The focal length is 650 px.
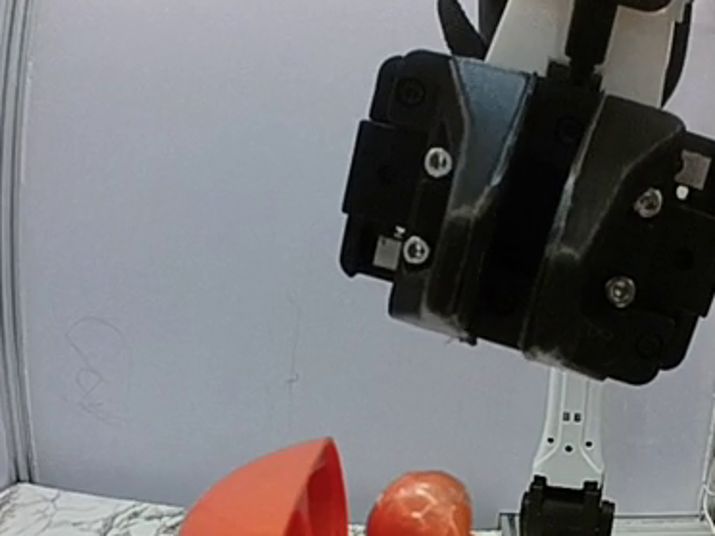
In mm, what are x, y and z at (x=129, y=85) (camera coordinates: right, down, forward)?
(-319, -257, 850)

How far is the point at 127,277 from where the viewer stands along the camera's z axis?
86.6cm

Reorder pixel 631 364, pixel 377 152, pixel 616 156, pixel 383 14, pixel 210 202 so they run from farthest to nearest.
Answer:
pixel 210 202
pixel 383 14
pixel 377 152
pixel 631 364
pixel 616 156

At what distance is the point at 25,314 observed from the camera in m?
0.90

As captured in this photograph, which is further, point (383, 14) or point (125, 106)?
point (125, 106)

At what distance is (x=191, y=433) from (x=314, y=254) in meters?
0.31

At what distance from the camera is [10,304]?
0.89 meters

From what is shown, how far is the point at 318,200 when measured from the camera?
0.81 metres

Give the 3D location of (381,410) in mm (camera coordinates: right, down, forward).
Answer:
(30, 182, 816)

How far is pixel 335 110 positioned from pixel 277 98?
3.07 inches

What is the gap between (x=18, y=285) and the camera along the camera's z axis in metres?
0.90

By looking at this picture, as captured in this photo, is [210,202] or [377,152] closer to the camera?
[377,152]

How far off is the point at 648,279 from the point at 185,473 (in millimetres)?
838

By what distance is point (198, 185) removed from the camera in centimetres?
84.0

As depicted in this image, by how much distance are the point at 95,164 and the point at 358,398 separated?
49.2 centimetres

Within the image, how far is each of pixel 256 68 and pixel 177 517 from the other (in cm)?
58.8

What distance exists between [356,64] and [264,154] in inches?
6.43

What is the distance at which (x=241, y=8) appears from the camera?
0.82m

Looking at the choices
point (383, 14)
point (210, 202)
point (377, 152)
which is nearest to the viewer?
point (377, 152)

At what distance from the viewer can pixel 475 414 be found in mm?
796

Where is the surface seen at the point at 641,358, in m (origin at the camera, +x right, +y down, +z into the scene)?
(0.072, 0.022, 0.153)

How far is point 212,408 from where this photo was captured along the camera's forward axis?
2.809 feet

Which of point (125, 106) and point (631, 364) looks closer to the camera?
point (631, 364)
